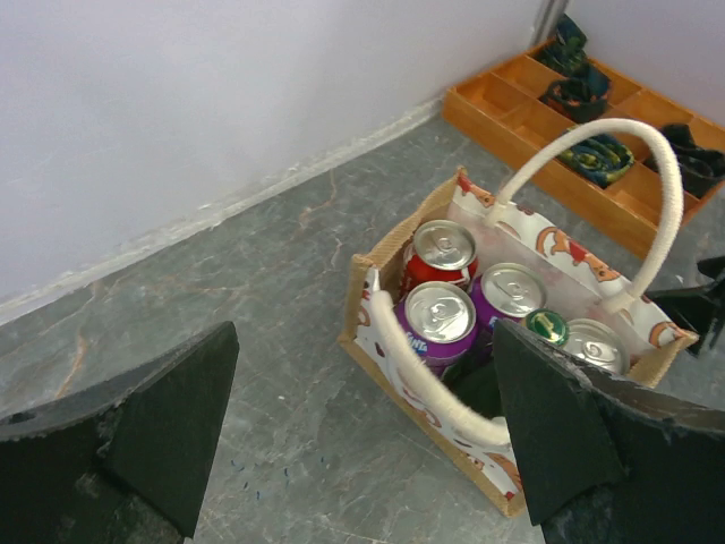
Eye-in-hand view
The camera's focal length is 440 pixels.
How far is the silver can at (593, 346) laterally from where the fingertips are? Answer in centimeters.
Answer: 16.9 centimeters to the right
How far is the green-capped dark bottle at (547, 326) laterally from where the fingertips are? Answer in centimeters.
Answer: 10.4 centimeters to the right
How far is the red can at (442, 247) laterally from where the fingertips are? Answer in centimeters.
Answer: 6.5 centimeters to the right
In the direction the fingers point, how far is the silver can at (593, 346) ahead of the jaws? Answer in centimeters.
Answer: 8.3 centimeters
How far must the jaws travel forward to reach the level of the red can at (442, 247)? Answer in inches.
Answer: 6.8 inches
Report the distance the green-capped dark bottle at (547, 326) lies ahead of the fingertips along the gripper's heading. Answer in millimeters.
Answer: 54 millimeters
